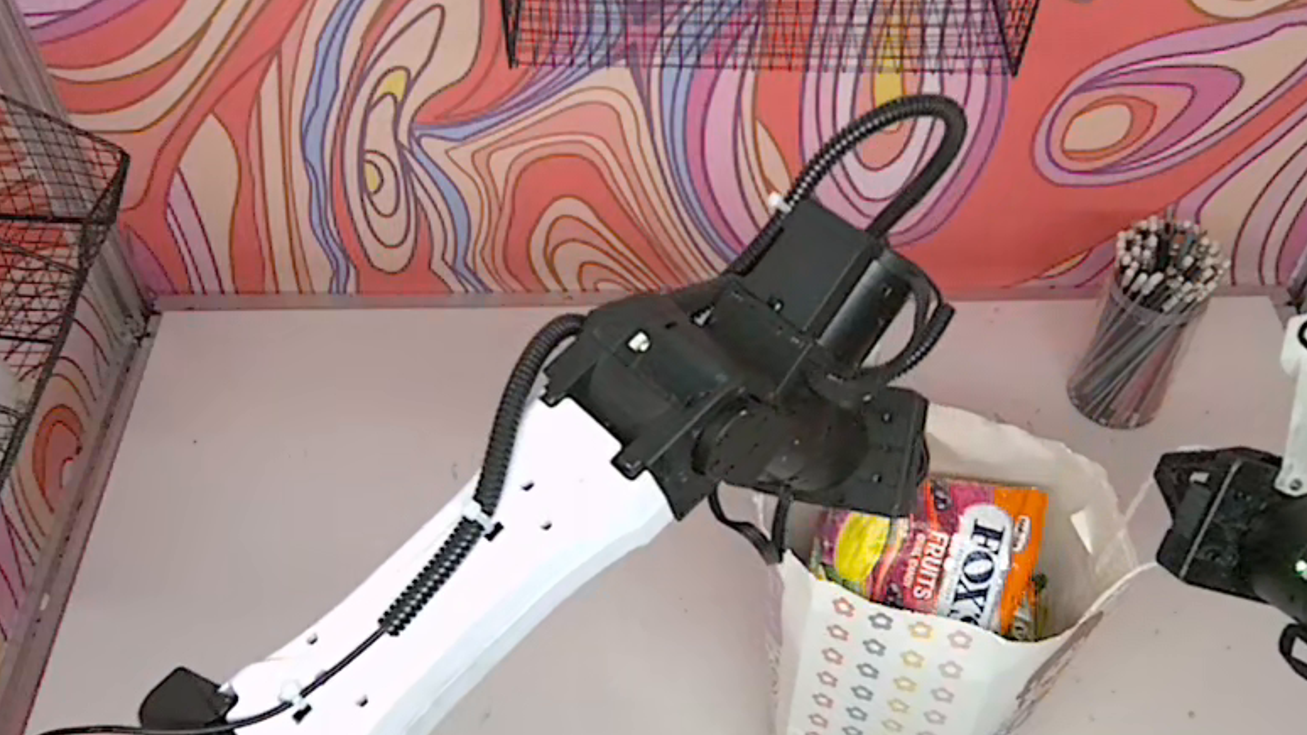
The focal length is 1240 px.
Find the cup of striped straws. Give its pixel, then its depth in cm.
(1169, 269), 101.5 cm
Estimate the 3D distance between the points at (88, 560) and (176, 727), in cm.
66.4
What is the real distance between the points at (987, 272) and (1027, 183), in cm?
12.3
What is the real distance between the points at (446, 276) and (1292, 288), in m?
0.871
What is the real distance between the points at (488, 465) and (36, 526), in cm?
78.7
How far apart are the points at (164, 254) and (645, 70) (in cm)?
52.0
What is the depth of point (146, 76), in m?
1.081
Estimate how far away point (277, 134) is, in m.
1.128
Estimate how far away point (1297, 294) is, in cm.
127.8
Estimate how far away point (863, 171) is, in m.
1.181
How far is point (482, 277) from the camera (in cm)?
126.0
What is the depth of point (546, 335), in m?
0.513
